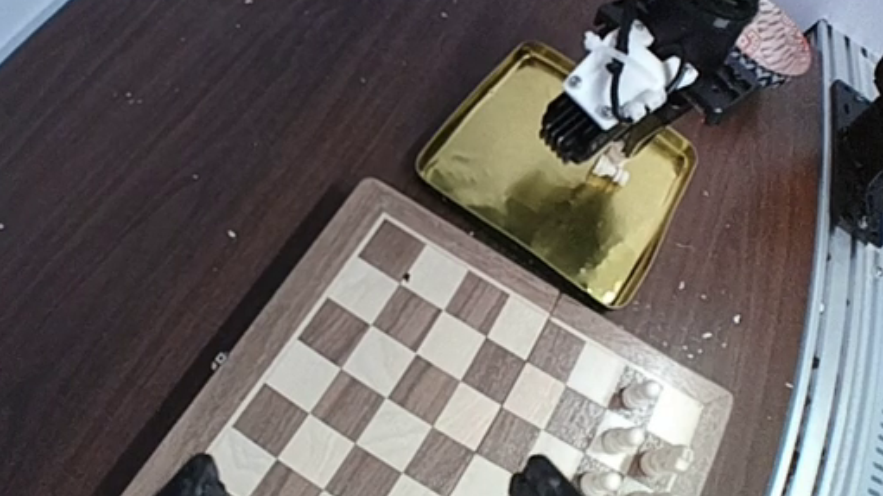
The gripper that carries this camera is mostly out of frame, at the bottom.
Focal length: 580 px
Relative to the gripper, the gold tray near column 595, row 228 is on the right.
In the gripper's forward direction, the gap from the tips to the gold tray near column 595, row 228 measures 11.1 inches.
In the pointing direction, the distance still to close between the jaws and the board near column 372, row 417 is 6.2 inches.
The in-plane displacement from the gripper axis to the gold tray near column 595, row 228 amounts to 6.3 inches right and 4.1 inches down.
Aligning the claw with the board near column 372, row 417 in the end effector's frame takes 0.1 inches right and 5.9 inches down.
